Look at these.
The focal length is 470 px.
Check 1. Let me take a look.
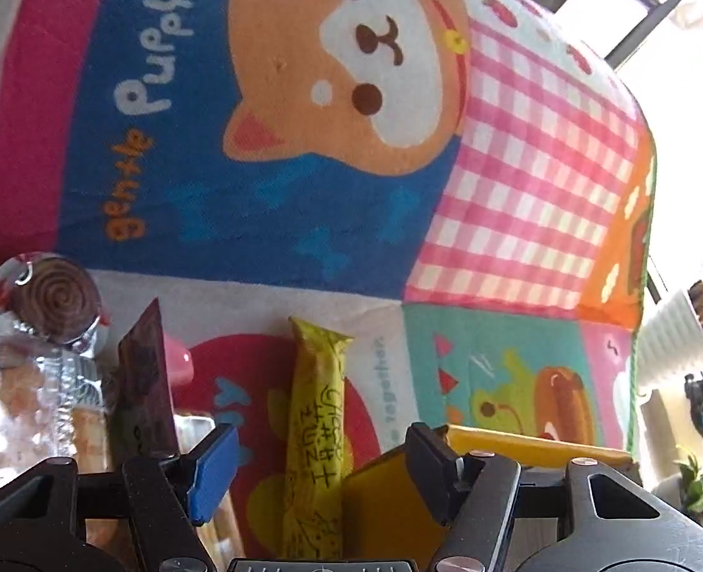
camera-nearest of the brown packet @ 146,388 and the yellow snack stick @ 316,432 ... the brown packet
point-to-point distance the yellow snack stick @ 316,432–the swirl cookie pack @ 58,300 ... 12.8 centimeters
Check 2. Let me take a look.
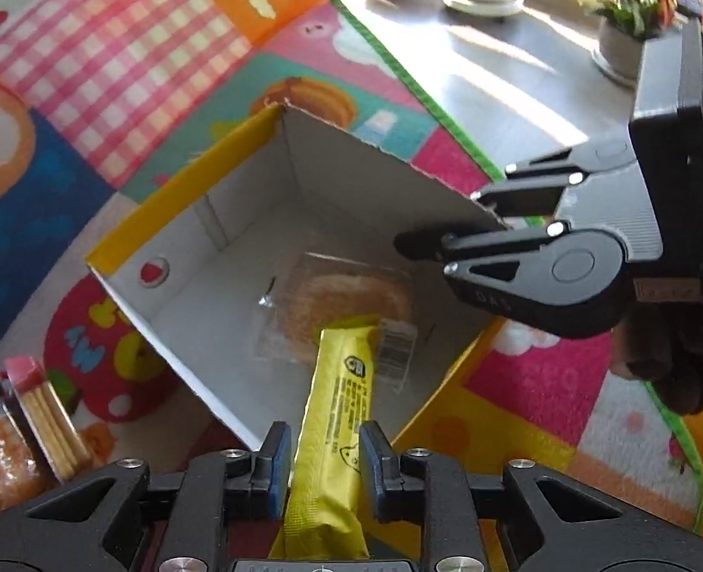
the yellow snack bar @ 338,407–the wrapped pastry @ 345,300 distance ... 8.8 centimeters
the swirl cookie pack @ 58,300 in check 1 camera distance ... 16.7 centimeters
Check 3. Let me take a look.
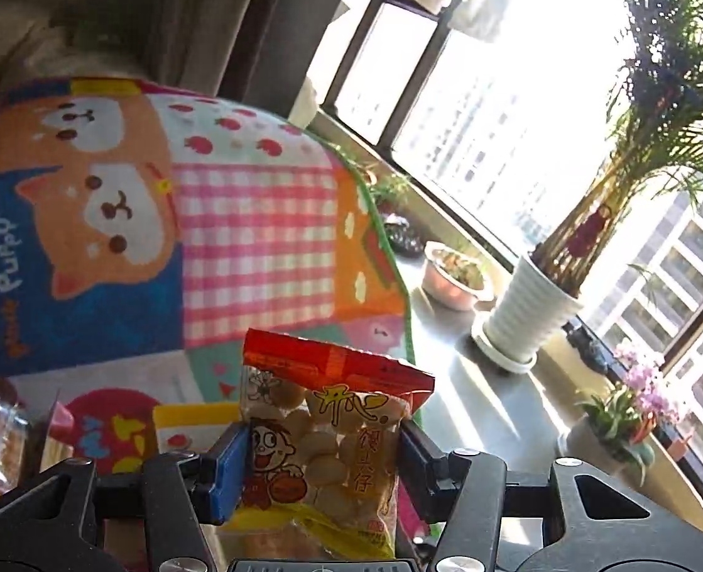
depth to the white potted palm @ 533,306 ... 163.3 centimeters
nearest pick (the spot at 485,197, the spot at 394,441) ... the spot at 394,441
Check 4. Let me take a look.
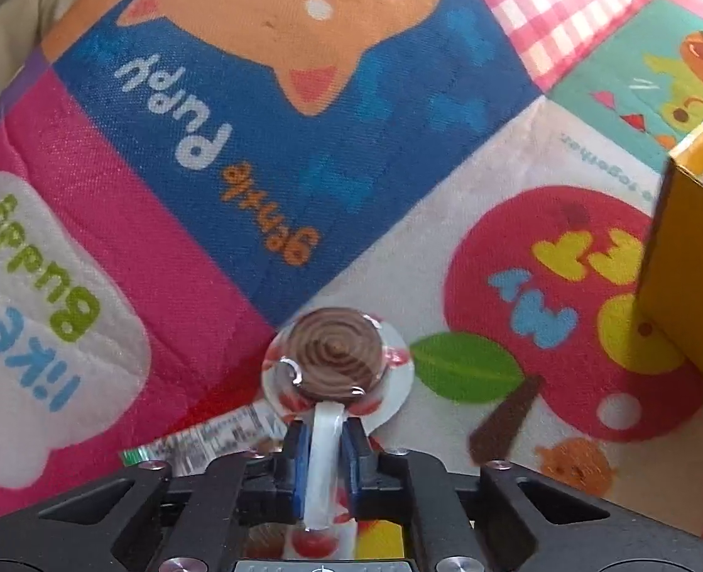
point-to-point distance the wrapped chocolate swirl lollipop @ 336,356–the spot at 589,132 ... 18.9 centimeters
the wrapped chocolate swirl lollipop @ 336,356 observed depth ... 15.7 centimeters
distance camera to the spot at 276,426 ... 16.7 centimeters
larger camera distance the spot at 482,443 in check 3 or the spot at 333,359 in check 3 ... the spot at 482,443 in check 3
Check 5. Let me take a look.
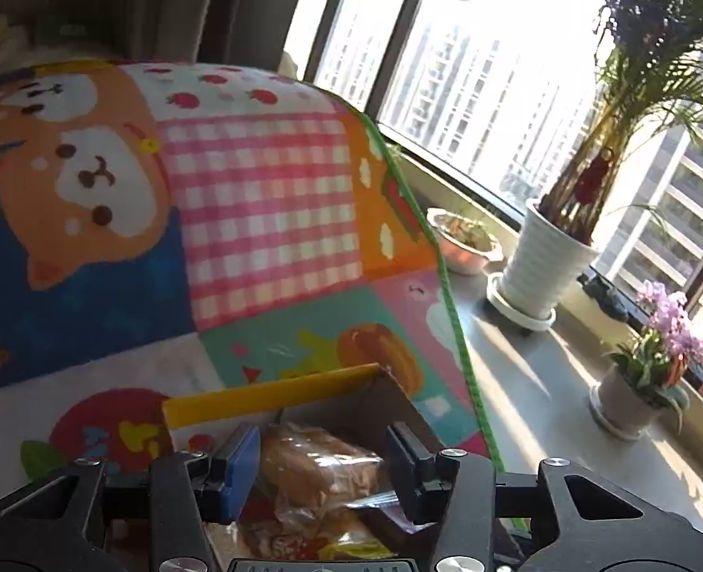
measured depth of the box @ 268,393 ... 27.7 centimeters
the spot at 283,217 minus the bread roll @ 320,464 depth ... 19.2 centimeters
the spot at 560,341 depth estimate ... 177.6 centimeters
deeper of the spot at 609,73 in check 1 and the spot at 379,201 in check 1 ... the spot at 609,73 in check 1
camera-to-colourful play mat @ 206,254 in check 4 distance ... 19.1 centimeters
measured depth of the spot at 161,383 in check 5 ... 33.3 centimeters
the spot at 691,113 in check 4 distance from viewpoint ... 21.8 centimeters
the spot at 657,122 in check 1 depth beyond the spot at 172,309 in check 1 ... 169.5 centimeters
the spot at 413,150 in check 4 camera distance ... 21.8 centimeters
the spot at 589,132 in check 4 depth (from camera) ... 22.6 centimeters
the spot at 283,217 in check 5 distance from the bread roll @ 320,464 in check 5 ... 25.4 centimeters
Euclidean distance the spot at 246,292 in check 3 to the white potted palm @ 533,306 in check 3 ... 138.9 centimeters
